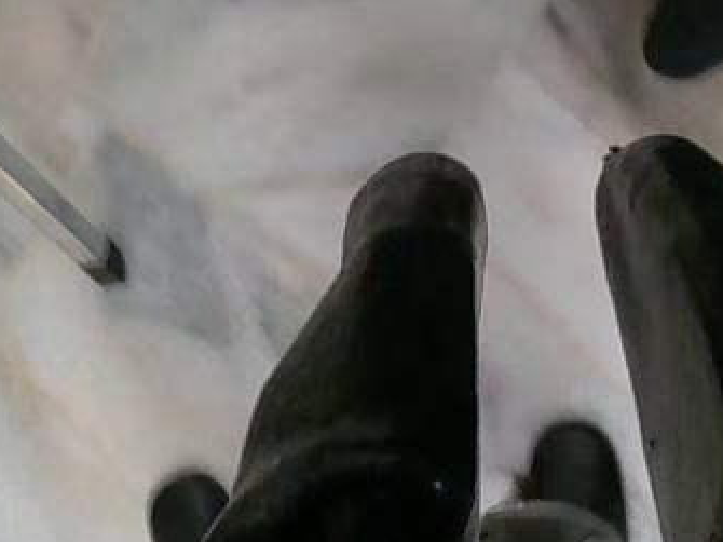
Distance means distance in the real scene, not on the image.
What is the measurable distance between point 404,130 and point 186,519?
33.6 centimetres

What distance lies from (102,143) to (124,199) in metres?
0.050

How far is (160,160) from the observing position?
0.712m

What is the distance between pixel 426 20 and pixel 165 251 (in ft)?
0.892

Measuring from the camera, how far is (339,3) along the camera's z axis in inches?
26.47

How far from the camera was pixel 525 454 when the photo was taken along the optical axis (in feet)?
2.084

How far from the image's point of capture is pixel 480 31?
0.643 meters

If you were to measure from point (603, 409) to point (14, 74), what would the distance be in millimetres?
540

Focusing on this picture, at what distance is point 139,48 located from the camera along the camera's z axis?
717mm

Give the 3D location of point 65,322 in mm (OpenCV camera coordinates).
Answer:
(-232, 40, 732)

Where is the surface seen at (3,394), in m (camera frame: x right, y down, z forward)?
(-0.283, 0.097, 0.747)

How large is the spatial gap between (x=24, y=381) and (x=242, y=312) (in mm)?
191

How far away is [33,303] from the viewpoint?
739mm

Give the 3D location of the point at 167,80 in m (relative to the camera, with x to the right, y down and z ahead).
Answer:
(-0.153, -0.151, 0.711)

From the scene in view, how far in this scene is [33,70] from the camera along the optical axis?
0.741m

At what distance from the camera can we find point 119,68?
28.41 inches

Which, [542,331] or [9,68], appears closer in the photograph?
[542,331]

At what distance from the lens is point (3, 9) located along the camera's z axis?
2.457ft

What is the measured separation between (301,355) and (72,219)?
625 millimetres

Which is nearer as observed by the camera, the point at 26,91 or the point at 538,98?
the point at 538,98

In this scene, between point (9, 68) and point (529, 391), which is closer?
point (529, 391)
